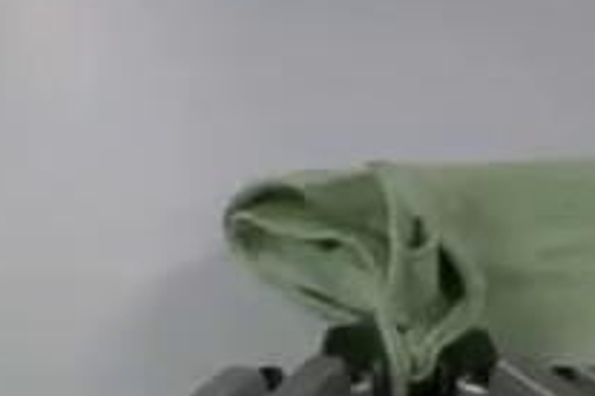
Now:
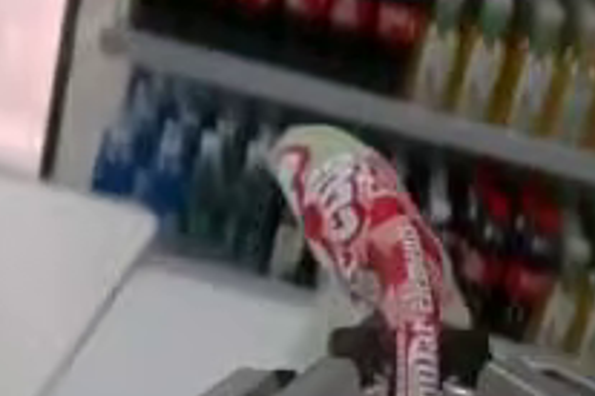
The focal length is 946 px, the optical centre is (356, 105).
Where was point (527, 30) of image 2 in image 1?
out of view
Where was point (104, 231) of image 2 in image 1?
out of view
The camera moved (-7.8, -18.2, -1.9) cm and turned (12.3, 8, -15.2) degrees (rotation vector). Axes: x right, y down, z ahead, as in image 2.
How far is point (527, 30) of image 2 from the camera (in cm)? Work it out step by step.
Same point in image 1: out of view, so can't triangulate
Depth by eye: about 140.6 cm
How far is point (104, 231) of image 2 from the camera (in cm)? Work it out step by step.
Same point in image 1: out of view, so can't triangulate
Depth by eye: about 67.7 cm
